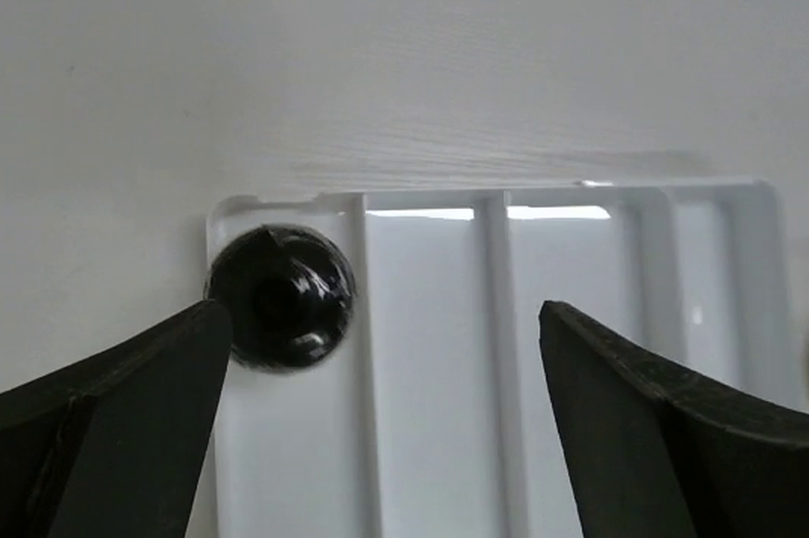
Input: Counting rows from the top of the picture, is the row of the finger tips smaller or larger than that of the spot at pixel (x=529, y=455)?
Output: smaller
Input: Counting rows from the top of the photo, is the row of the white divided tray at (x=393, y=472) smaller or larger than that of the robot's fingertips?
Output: larger
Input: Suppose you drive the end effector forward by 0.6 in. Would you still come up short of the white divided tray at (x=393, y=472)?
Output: yes
